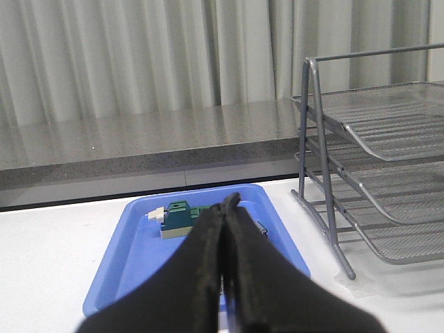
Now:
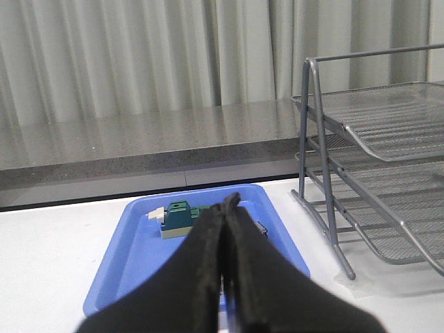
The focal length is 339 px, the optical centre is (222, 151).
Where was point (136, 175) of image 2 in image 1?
[136, 175]
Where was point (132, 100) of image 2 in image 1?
[132, 100]
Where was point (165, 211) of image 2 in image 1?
[165, 211]
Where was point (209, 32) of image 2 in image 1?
[209, 32]
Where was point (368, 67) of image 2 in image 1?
[368, 67]
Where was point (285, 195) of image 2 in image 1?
[285, 195]
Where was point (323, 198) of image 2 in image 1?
[323, 198]
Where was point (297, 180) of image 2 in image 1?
[297, 180]
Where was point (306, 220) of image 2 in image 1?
[306, 220]
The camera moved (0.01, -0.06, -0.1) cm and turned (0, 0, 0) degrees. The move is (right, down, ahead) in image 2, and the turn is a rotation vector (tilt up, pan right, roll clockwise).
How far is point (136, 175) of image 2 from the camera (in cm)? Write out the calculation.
In image 1: (136, 175)
Lens distortion: small
Without the rotation = (136, 175) rotated by (0, 0, 0) degrees = (136, 175)
Shift in x = 136 - 136 = 0 px, too small to triangulate
Estimated depth ~ 75.6 cm
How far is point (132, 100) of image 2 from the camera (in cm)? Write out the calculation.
In image 1: (132, 100)
Lens distortion: small
Without the rotation = (132, 100) rotated by (0, 0, 0) degrees = (132, 100)
Shift in x = 132 - 132 = 0 px, too small to triangulate
Estimated depth ~ 128.7 cm
